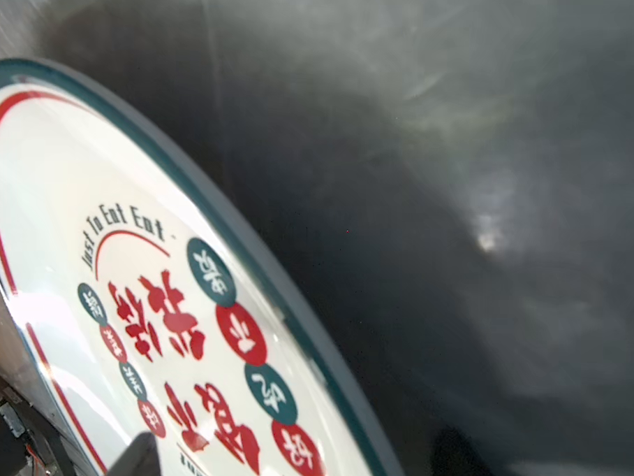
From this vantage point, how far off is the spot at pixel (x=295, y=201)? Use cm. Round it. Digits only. 10
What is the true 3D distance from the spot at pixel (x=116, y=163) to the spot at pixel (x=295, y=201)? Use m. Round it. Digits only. 0.05
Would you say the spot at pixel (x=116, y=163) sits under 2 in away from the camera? No
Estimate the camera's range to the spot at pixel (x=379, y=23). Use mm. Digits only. 72
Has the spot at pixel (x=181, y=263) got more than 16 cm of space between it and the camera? No
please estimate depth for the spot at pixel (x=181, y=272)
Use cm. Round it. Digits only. 12
